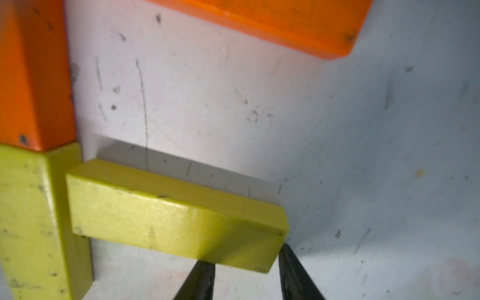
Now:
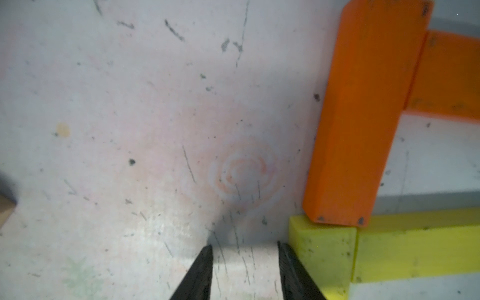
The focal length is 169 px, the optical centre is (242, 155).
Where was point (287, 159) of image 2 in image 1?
out of view
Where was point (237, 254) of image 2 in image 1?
out of view
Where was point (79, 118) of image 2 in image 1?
out of view
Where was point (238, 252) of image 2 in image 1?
out of view
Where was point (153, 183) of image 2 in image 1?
out of view
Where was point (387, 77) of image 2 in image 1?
out of view
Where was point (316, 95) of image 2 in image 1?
out of view
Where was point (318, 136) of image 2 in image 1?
out of view
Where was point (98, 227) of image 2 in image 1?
out of view
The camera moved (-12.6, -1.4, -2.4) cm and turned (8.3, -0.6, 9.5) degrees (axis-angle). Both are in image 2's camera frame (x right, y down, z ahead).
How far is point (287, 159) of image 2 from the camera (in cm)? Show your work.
Same point in image 1: out of view, so can't triangulate
Depth ≈ 8.8 cm
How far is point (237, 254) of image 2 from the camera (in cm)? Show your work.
Same point in image 1: out of view, so can't triangulate
Depth ≈ 9.9 cm
